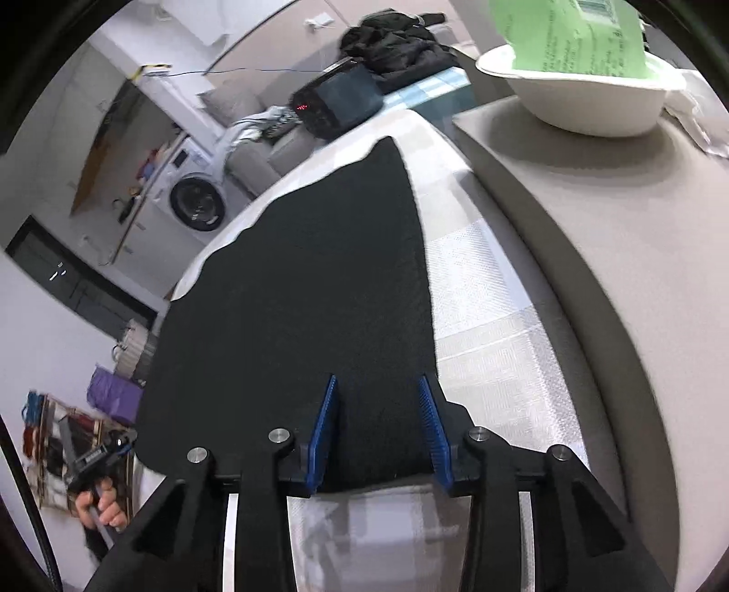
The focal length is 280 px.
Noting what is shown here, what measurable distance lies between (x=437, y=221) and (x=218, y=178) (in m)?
1.84

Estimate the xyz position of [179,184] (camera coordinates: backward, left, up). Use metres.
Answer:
(-1.680, 1.588, 1.049)

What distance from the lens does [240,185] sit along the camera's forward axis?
1843mm

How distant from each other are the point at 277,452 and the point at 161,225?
304.5 centimetres

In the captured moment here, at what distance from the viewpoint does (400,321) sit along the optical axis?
0.600ft

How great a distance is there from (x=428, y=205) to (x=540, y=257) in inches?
4.95

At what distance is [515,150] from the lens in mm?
135

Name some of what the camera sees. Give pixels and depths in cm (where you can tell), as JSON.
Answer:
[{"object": "white bowl", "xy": [587, 100]}, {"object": "washing machine", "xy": [196, 200], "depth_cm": 189.8}, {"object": "garment", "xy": [296, 296], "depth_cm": 24.7}]

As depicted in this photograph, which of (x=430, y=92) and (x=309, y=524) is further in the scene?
(x=430, y=92)

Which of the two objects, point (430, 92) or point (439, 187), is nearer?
point (439, 187)

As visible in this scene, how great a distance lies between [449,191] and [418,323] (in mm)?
140

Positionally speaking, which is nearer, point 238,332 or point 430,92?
point 238,332

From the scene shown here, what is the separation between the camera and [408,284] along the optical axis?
0.642ft

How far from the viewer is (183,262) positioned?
99.33 inches

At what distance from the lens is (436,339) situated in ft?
0.56

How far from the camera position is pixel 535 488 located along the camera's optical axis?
0.207 ft

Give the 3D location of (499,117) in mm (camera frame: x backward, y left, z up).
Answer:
(-160, -97, 152)

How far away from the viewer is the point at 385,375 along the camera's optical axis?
0.542 feet
